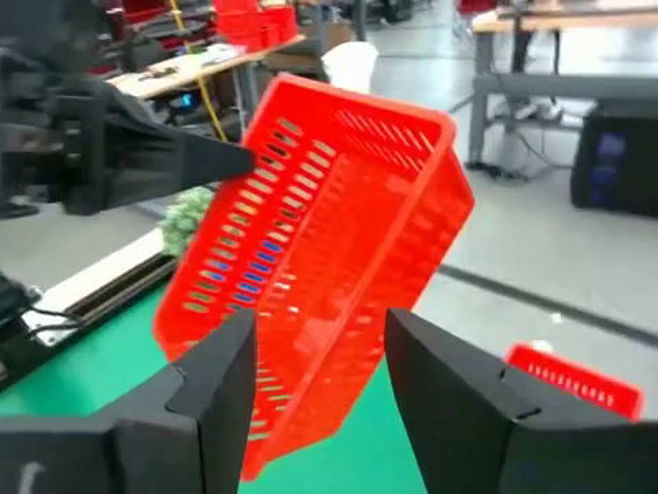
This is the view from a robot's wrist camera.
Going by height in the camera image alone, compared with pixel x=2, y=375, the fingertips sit higher.
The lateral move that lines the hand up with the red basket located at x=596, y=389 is 29cm to the right.
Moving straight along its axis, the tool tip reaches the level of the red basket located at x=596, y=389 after 24cm.
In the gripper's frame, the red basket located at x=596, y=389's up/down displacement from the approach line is 21cm down.
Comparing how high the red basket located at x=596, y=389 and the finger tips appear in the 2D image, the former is lower.
